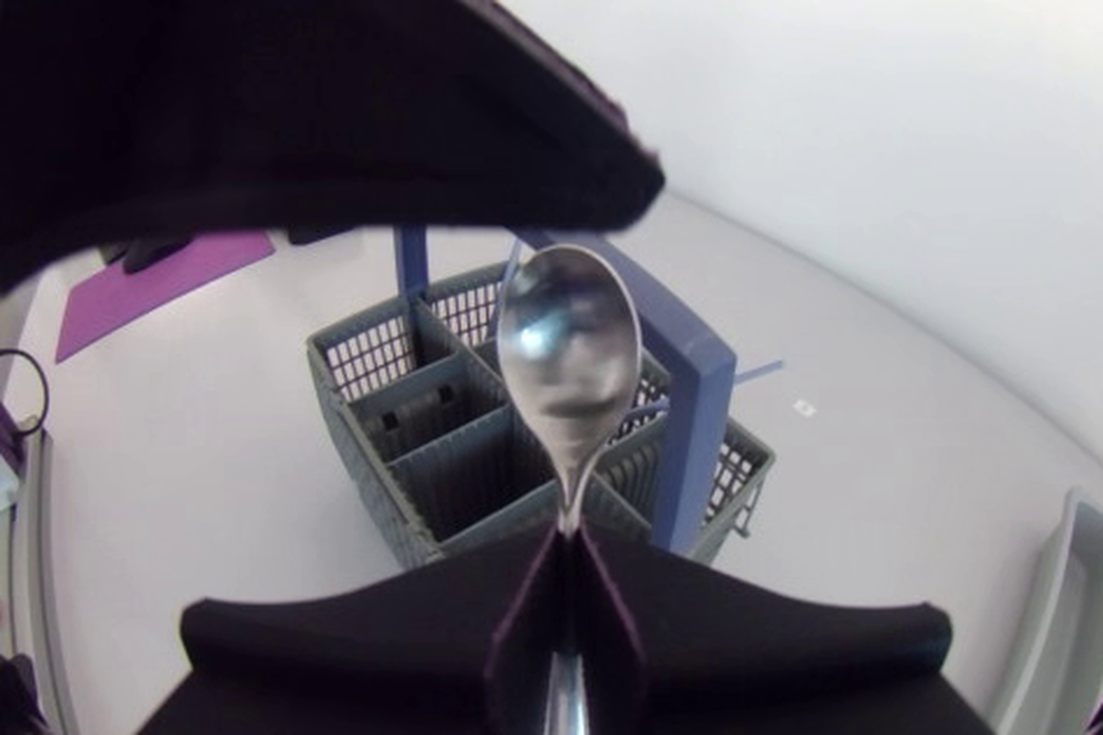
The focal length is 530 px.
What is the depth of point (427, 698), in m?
0.04
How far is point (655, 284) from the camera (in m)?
0.16
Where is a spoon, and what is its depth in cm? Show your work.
Location: (566, 324)
Endpoints: (514, 408), (639, 363)
Span in pixels = sqrt((639 - 514)^2 + (408 - 363)^2) = 133 px
Real span: about 2.3 cm
Distance = focal length * real span / span in pixels = 530 * 2.3 / 133 = 9.2 cm
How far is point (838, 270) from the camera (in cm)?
62.0
